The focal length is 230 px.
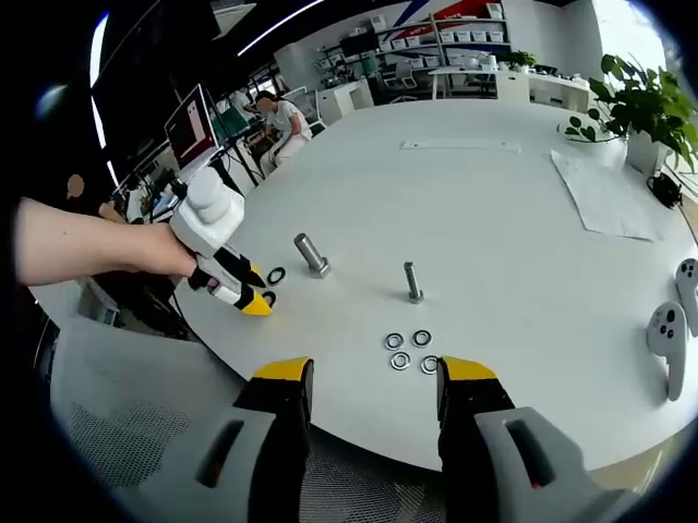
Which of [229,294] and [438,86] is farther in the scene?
[438,86]

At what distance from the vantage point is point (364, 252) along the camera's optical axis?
1.077 feet

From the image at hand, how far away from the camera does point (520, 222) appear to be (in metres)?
0.277

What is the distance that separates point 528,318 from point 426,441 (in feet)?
0.524

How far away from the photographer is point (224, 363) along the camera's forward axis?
0.910ft

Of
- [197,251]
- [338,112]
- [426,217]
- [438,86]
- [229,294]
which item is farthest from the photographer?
[438,86]

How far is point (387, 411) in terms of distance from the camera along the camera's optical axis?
0.183 m

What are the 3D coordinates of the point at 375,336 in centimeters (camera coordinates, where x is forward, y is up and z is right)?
(24.0, -8.4, 0.8)

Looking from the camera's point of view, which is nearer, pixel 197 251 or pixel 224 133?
pixel 197 251

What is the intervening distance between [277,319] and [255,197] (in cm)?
46.4

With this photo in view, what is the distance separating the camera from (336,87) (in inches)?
117.19

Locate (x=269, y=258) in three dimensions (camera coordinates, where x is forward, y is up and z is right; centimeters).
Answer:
(38.7, 0.0, -17.6)

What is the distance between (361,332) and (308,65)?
6.338 metres

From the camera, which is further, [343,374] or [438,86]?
[438,86]

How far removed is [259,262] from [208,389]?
246mm

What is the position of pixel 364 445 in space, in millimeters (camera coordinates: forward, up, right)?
(164, -175, -3)

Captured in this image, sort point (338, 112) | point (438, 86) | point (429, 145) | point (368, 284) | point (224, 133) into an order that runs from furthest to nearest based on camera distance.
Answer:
point (438, 86) → point (338, 112) → point (224, 133) → point (429, 145) → point (368, 284)

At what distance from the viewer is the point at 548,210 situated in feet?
0.899

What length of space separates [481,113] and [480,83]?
3705mm

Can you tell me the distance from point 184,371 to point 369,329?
0.946 feet

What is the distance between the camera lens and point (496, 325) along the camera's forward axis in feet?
0.673

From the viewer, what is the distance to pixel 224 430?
1.72 inches

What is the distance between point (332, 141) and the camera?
2.446 feet
